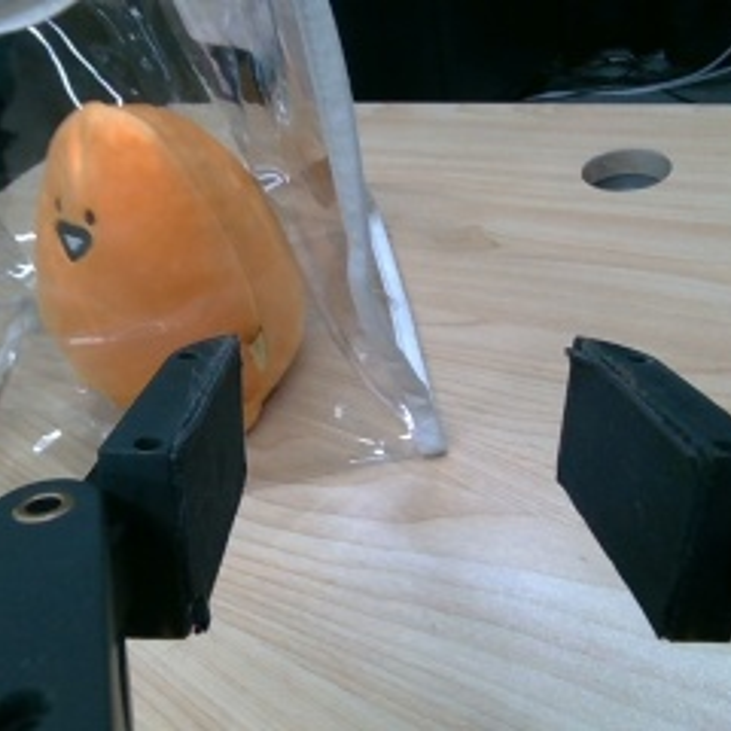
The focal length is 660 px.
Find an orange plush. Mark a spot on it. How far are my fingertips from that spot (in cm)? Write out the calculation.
Where the fingertips would meet: pixel (401, 403), depth ≈ 11.2 cm
Orange plush: pixel (169, 272), depth ≈ 24.8 cm
Ahead = object depth - fingertip depth = 24.8 - 11.2 = 13.6 cm
Right of the fingertips ≈ -7.6 cm
Down from the fingertips ≈ -4.1 cm
Total distance = √(ahead² + right² + down²) = √(13.6² + (-7.6)² + (-4.1)²) = 16.1 cm
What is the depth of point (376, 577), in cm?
24.1
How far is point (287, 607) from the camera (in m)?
0.241
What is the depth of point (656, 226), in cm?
34.7
